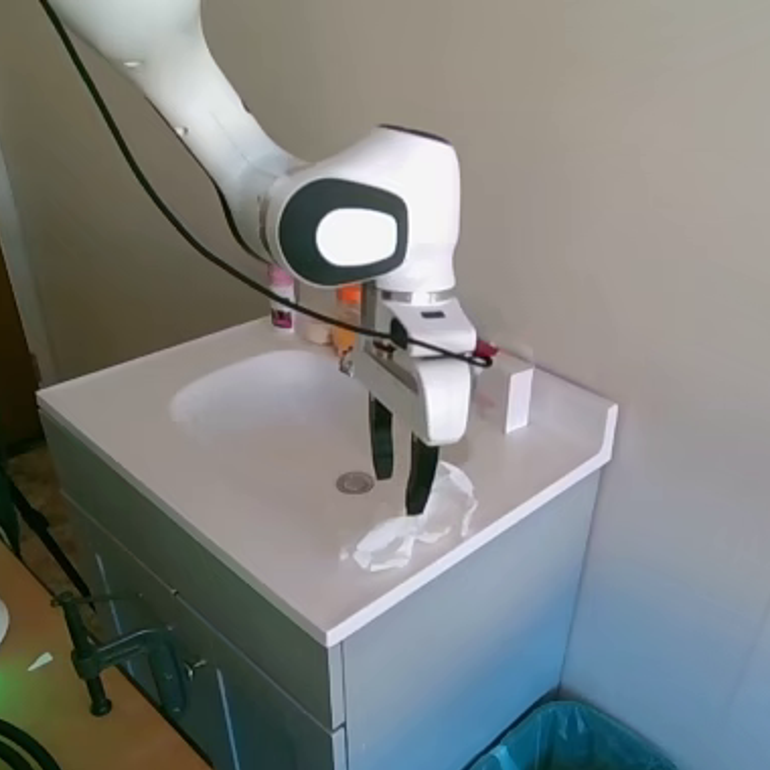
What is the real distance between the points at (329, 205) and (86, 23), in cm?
19.6
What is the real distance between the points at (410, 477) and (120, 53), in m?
0.41
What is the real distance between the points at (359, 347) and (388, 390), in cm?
8.3
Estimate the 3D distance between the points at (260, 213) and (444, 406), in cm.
22.3
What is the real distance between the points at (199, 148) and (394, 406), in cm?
27.9
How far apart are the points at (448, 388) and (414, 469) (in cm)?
10.2
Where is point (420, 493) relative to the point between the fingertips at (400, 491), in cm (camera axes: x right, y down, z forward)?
2.2, 0.2, -5.0
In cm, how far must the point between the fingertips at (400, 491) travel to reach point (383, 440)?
5.8
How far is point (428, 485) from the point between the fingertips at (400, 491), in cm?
6.0
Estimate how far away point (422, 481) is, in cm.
77.4
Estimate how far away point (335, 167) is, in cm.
63.9
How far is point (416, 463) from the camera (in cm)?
75.7
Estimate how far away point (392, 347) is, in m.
0.74
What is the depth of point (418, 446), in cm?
74.7
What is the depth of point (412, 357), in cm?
69.3
